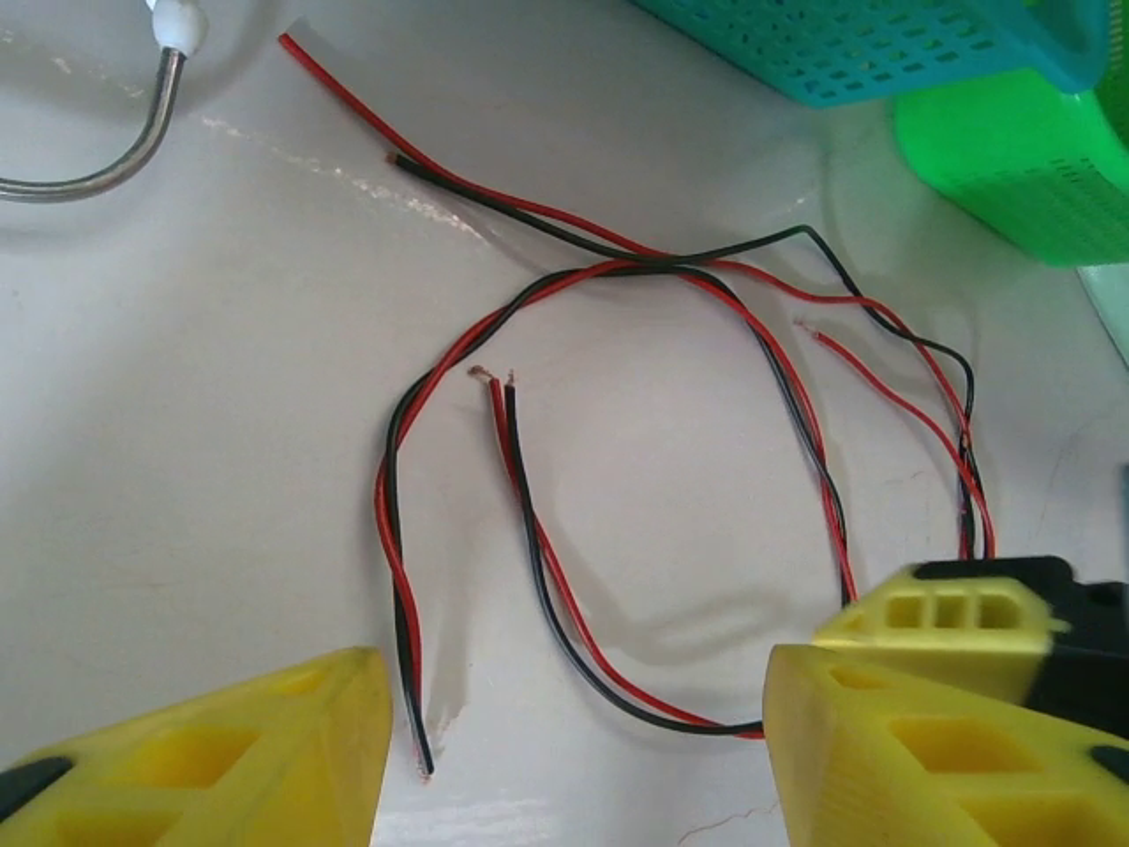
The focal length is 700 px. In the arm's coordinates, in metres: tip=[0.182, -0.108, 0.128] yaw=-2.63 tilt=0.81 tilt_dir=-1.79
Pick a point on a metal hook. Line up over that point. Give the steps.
Metal hook: pixel (122, 166)
Spot straight below the gripper: (331, 594)
Gap right in the picture ≈ -0.055 m
Gap up in the picture ≈ 0.107 m
Picture right, in the arm's axes = (cos(yaw), sin(yaw)) = (cos(-2.63), sin(-2.63)) = (-0.872, -0.490)
Picture up, in the arm's axes = (-sin(yaw), cos(yaw)) = (0.490, -0.872)
Move = gap right × picture right + gap up × picture up = -0.055 × (-0.872, -0.490) + 0.107 × (0.490, -0.872) = (0.100, -0.066) m
Target = tip + move = (0.182, -0.108) + (0.100, -0.066) = (0.282, -0.174) m
Distance to move = √(0.100² + (-0.066)²) = 0.120 m
Lined up before moving (within 0.02 m)? 0.120 ≥ 0.02, so no
